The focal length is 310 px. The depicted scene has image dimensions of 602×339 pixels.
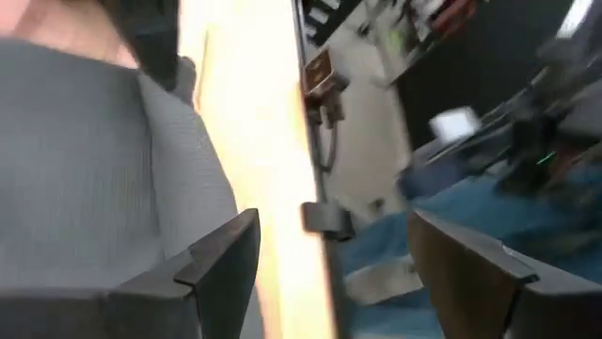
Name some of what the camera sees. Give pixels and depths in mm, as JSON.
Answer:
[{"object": "towel", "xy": [85, 150], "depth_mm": 197}]

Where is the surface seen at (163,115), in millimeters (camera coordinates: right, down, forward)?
(-108, -44, 233)

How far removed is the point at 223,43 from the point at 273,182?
0.547 feet

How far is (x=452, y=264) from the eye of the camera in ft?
0.253

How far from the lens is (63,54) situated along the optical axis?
0.706ft

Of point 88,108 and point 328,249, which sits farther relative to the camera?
point 328,249

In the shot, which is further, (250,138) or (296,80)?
(296,80)

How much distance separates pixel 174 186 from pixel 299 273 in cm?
12.7

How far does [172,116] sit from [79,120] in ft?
0.196

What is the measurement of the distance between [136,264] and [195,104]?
14.5 cm

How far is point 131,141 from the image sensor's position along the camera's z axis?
22.0cm

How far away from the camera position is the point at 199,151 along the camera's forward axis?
0.780 ft

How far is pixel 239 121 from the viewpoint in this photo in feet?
0.981

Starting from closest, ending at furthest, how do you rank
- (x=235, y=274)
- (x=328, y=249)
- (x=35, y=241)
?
(x=235, y=274) < (x=35, y=241) < (x=328, y=249)

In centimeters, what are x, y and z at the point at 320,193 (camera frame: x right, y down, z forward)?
(1.7, 2.2, 32.0)

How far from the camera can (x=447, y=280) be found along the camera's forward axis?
8.0 cm

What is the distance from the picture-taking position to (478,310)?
68mm

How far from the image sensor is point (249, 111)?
0.314 metres
